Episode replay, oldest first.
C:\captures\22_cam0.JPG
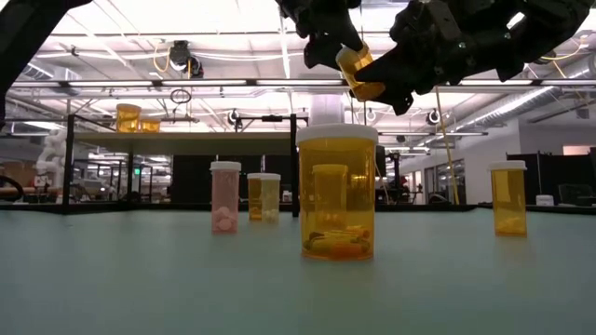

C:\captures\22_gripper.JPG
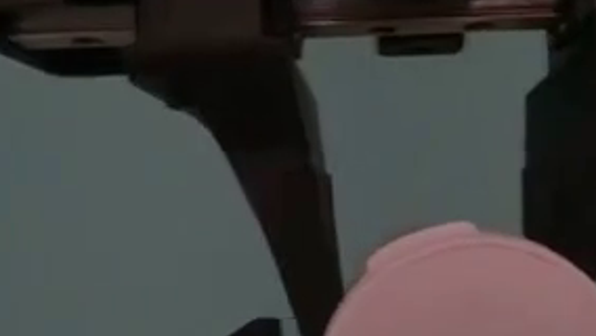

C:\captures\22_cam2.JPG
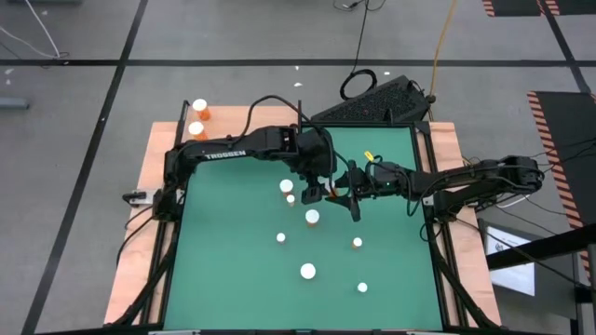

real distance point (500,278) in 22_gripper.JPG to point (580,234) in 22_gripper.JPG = 4.0 centimetres
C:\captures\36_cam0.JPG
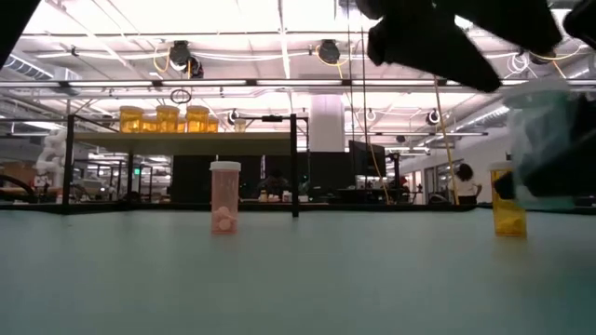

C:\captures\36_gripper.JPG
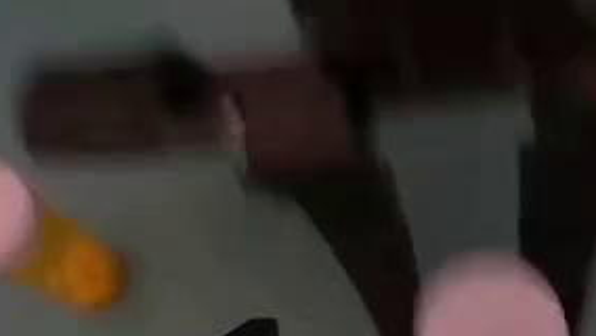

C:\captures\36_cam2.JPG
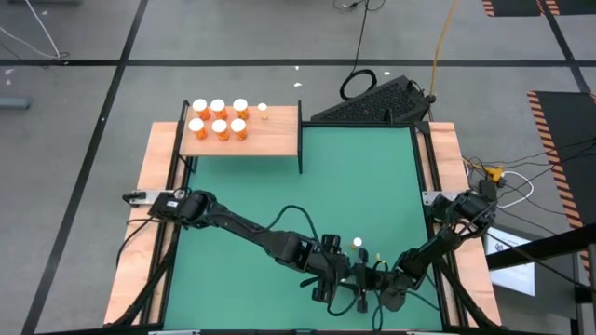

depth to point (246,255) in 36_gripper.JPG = 21.3 centimetres
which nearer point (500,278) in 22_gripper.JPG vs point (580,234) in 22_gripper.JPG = Point (500,278) in 22_gripper.JPG
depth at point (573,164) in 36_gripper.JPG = 13.6 centimetres
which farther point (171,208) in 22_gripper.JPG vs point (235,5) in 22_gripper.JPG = Point (171,208) in 22_gripper.JPG
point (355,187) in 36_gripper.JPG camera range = 14.4 centimetres
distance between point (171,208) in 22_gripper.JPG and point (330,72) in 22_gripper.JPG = 10.5 centimetres
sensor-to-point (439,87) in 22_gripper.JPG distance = 35.2 centimetres
